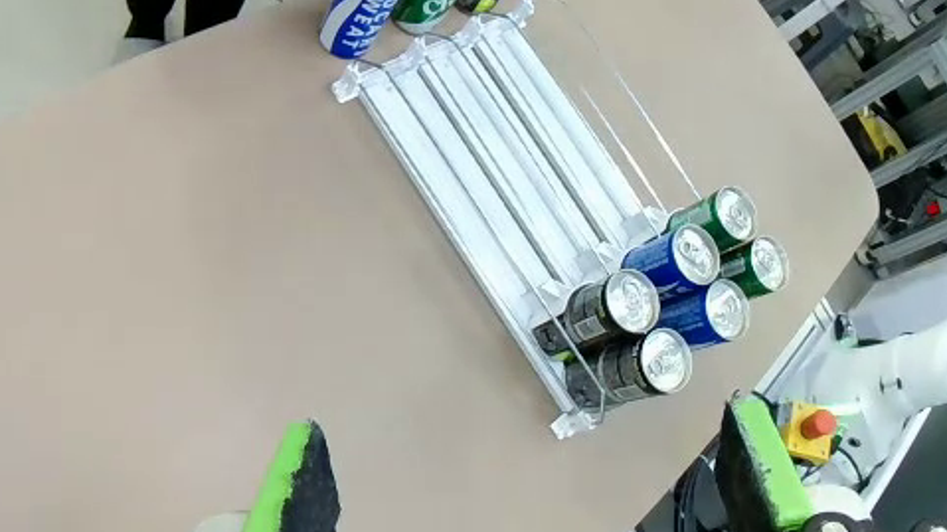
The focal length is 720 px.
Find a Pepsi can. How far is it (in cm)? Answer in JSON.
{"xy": [712, 315], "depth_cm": 55.6}
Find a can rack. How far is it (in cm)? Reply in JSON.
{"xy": [518, 178], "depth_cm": 68.3}
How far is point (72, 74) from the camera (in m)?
1.40
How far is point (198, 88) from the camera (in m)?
0.58
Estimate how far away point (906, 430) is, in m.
1.00
